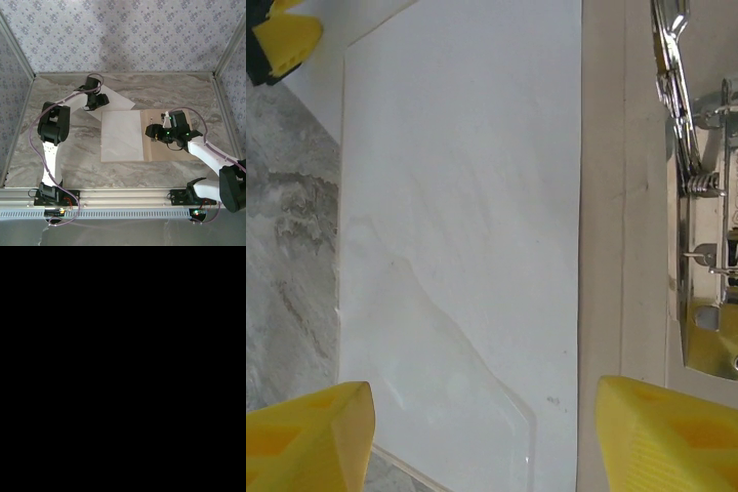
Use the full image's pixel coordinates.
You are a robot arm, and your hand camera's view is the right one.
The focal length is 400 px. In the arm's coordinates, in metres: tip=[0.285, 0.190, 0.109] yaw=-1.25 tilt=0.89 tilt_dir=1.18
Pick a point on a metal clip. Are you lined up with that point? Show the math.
Metal clip: at (730, 227)
Going straight down, the gripper lands at: (640, 346)
Offset right in the picture ≈ 0.037 m
Offset up in the picture ≈ 0.044 m
Picture right, in the arm's axes = (cos(yaw), sin(yaw)) = (cos(-1.25), sin(-1.25)) = (0.315, -0.949)
Picture up, in the arm's axes = (-sin(yaw), cos(yaw)) = (0.949, 0.315)
Move = offset right * picture right + offset up * picture up = 0.037 * (0.315, -0.949) + 0.044 * (0.949, 0.315) = (0.053, -0.021) m
Target = tip + move = (0.285, 0.190) + (0.053, -0.021) = (0.338, 0.169) m
Distance to move = sqrt(0.053^2 + (-0.021)^2) = 0.057 m
Lined up (within 0.02 m)? 0.057 >= 0.02, so no
